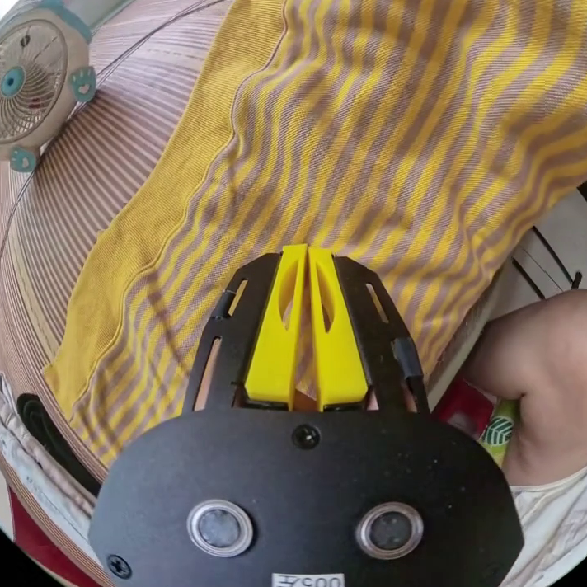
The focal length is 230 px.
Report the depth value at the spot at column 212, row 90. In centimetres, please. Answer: 15.8 centimetres
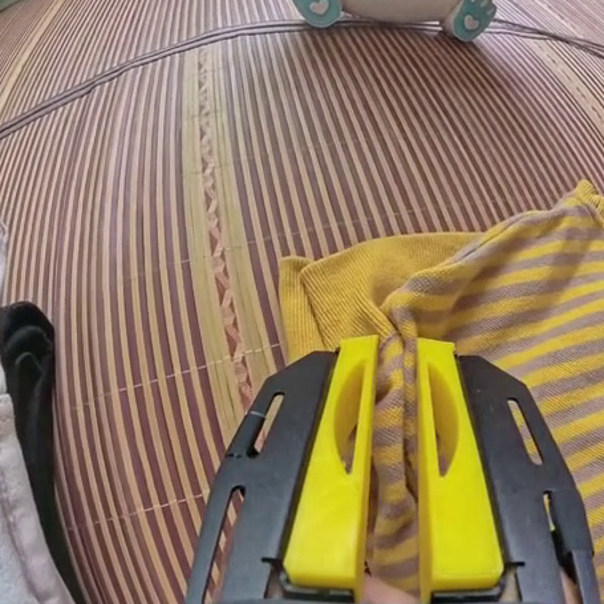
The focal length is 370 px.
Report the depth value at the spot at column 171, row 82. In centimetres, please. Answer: 33.5 centimetres
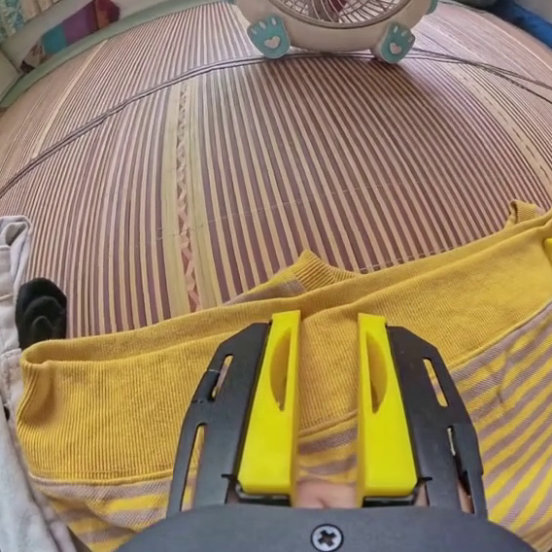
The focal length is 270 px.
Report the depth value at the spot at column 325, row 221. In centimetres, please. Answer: 21.2 centimetres
